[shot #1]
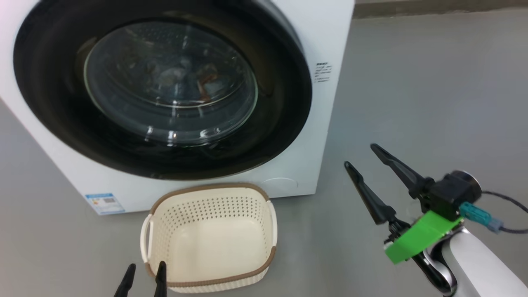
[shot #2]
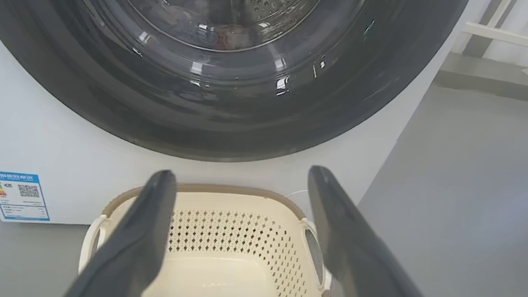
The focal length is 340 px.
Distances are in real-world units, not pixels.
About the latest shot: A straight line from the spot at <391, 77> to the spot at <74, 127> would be 37.8 centimeters long.
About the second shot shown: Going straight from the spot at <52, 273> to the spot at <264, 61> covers 42.8 centimeters.
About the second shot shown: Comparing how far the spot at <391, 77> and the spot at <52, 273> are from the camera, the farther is the spot at <52, 273>.
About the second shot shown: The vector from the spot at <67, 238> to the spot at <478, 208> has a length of 84.2 centimeters.
